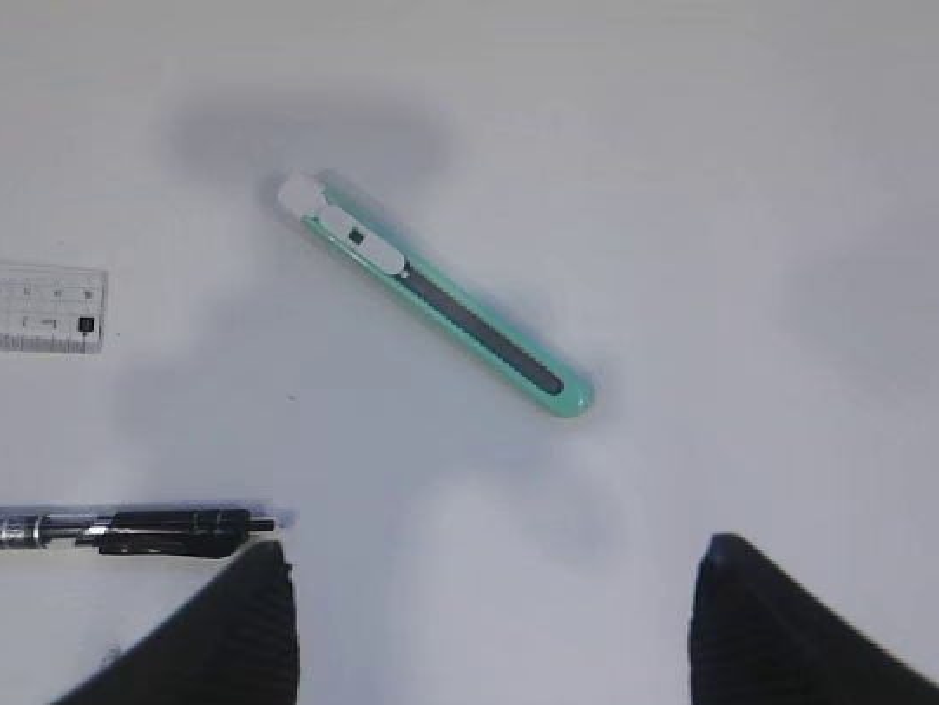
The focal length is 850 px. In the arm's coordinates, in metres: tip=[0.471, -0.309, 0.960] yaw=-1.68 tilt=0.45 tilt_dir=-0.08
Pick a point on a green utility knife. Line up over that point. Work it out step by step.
Green utility knife: at (538, 374)
Spot straight below the gripper: (486, 471)
Offset right in the image ≈ 0.018 m
Offset up in the image ≈ 0.033 m
Image right, in the arm's axes = (cos(yaw), sin(yaw)) = (cos(-1.68), sin(-1.68)) = (-0.109, -0.994)
Image up, in the arm's axes = (-sin(yaw), cos(yaw)) = (0.994, -0.109)
Move = offset right × image right + offset up × image up = 0.018 × (-0.109, -0.994) + 0.033 × (0.994, -0.109) = (0.031, -0.021) m
New position = tip + move = (0.471, -0.309) + (0.031, -0.021) = (0.502, -0.330) m
Length of the move = √(0.031² + (-0.021)²) = 0.037 m
Already lined up (within 0.02 m)? 0.037 ≥ 0.02, so no
